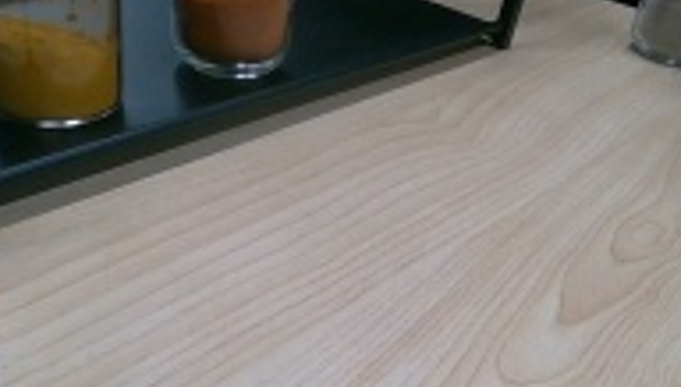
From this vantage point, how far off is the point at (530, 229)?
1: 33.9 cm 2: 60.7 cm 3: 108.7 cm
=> 1
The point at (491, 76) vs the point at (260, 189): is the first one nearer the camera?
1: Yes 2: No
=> 2
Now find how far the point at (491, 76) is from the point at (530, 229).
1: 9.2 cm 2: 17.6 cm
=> 2
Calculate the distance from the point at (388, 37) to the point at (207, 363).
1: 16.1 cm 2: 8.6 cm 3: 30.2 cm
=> 3
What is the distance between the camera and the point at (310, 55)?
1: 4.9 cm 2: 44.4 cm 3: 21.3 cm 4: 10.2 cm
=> 2
